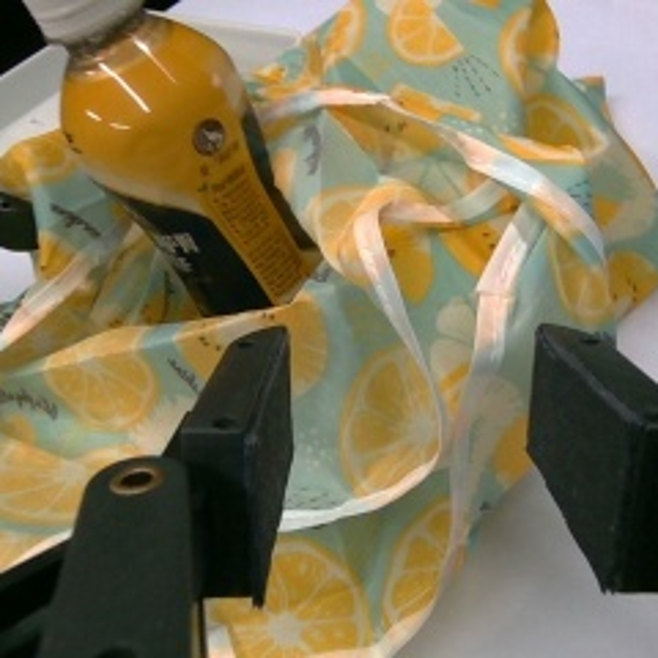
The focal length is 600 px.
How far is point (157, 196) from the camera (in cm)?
19.0
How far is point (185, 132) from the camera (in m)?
0.18
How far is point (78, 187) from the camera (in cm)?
21.7
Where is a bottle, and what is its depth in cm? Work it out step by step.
Location: (176, 152)
Edge pixels: (91, 178), (253, 110)
Apparent span = √((253 − 91)² + (178 − 110)²) = 176 px
Actual span ≈ 5.6 cm
Depth = focal length × actual span ÷ apparent span = 600 × 5.6 ÷ 176 = 19.1 cm
